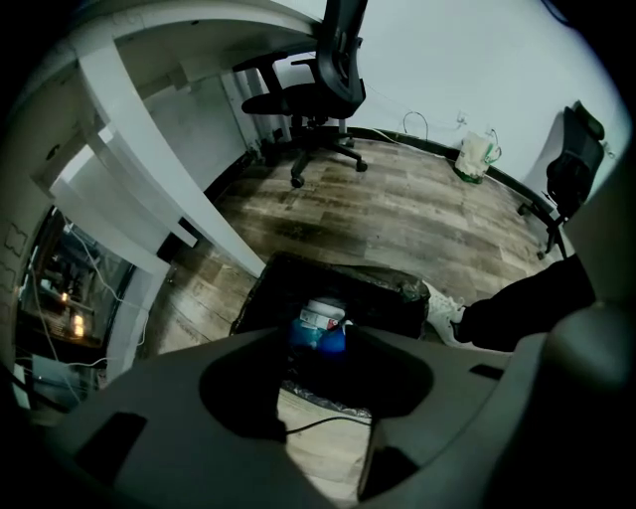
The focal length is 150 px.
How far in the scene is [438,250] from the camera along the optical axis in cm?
53.9

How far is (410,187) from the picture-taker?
28.76 inches

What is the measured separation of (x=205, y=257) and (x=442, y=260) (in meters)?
1.058

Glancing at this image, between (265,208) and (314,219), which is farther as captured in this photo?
(265,208)

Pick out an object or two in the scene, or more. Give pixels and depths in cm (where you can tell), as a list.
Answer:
- white paper cup (320, 317)
- white bag (476, 158)
- white desk (130, 170)
- white shoe (442, 303): 36.2 cm
- black trash bin (397, 289): 20.6 cm
- office chair (318, 90)

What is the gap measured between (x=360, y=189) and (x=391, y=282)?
668 millimetres

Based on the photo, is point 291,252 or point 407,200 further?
point 407,200

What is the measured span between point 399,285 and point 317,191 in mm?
689

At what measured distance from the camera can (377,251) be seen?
0.566 metres

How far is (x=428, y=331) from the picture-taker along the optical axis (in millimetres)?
409

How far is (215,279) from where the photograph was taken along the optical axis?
56.4cm

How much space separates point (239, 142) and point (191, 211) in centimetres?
101.9

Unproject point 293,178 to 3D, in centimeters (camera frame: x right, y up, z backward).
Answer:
(-13.2, 41.3, -75.7)

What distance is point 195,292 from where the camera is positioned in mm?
541

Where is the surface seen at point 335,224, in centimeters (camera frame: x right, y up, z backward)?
(7.6, 13.4, -64.8)

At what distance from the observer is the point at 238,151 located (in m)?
0.876

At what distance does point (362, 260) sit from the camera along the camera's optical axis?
0.552 metres

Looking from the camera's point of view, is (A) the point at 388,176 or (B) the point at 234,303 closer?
(B) the point at 234,303
